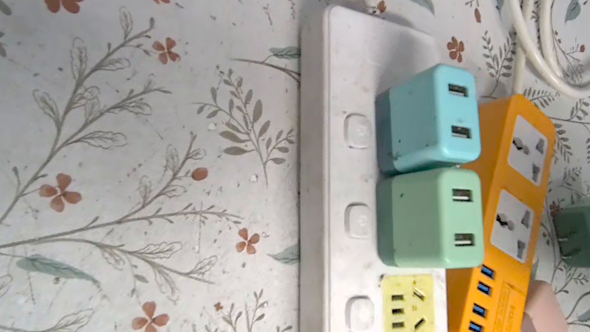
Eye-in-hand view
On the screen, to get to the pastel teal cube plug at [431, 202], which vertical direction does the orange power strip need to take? down
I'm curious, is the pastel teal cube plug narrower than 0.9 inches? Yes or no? No.
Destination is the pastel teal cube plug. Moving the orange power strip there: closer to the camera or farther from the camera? closer
